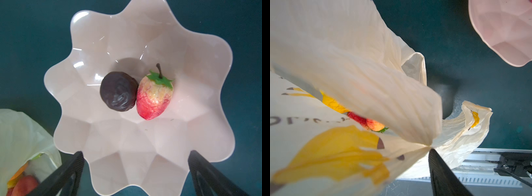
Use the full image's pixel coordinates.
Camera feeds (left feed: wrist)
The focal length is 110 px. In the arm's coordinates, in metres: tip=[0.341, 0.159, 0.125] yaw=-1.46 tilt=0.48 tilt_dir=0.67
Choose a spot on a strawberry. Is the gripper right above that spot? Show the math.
Strawberry: at (154, 98)
Spot straight below the gripper: (146, 125)
Error right in the image ~ 0.013 m
Error up in the image ~ 0.046 m
Image right, in the arm's axes = (cos(yaw), sin(yaw)) = (cos(-1.46), sin(-1.46)) = (0.111, -0.994)
Image up, in the arm's axes = (-sin(yaw), cos(yaw)) = (0.994, 0.111)
Move = error right * image right + error up * image up = 0.013 * (0.111, -0.994) + 0.046 * (0.994, 0.111) = (0.047, -0.008) m
New position = tip + move = (0.341, 0.159) + (0.047, -0.008) = (0.388, 0.151) m
Length of the move = sqrt(0.047**2 + (-0.008)**2) = 0.048 m
Lined up (within 0.02 m)? 0.048 >= 0.02, so no
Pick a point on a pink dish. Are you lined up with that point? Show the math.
Pink dish: at (144, 152)
Spot straight below the gripper: (146, 125)
Error right in the image ~ -0.003 m
Error up in the image ~ -0.038 m
Image right, in the arm's axes = (cos(yaw), sin(yaw)) = (cos(-1.46), sin(-1.46)) = (0.111, -0.994)
Image up, in the arm's axes = (-sin(yaw), cos(yaw)) = (0.994, 0.111)
Move = error right * image right + error up * image up = -0.003 * (0.111, -0.994) + (-0.038) * (0.994, 0.111) = (-0.038, -0.001) m
New position = tip + move = (0.341, 0.159) + (-0.038, -0.001) = (0.303, 0.158) m
Length of the move = sqrt((-0.038)**2 + (-0.001)**2) = 0.038 m
Lined up (within 0.02 m)? 0.038 >= 0.02, so no
